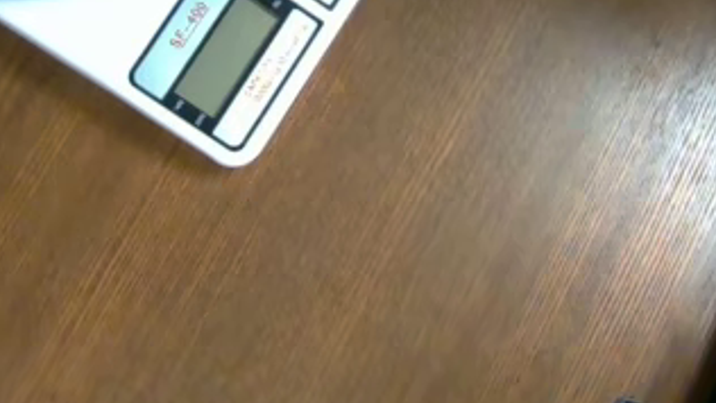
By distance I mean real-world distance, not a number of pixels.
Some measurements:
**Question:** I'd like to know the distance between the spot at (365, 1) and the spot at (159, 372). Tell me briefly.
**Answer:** Just about 7.3 in.

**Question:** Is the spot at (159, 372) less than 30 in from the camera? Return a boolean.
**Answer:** true

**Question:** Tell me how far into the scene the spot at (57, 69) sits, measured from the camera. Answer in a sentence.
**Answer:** That's 12.0 in.

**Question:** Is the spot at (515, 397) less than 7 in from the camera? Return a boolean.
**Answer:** false

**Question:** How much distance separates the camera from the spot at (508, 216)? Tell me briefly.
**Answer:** Roughly 13.3 in.

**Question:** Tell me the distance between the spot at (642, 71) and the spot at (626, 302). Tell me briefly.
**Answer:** 4.2 in

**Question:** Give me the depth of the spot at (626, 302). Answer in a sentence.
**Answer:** It's roughly 13.7 in from the lens.

